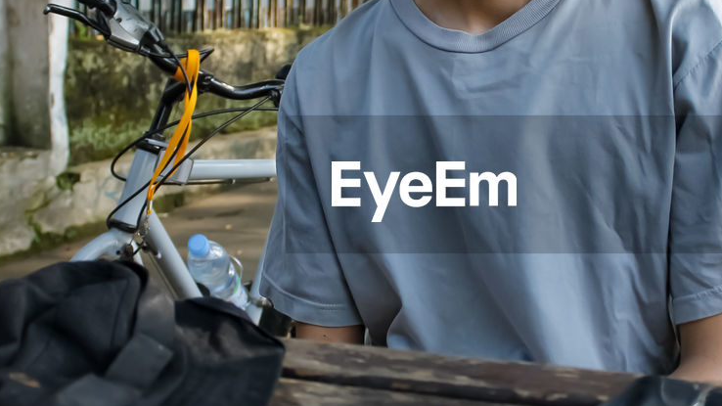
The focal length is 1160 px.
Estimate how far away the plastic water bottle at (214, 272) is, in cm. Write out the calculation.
Endpoints: (187, 247), (248, 297)
Real size ≈ 21.7 cm
Apparent size = √((248 - 187)² + (297 - 247)²) = 79 px
Depth = focal length × real size / apparent size = 1160 × 21.7 / 79 = 318.6 cm
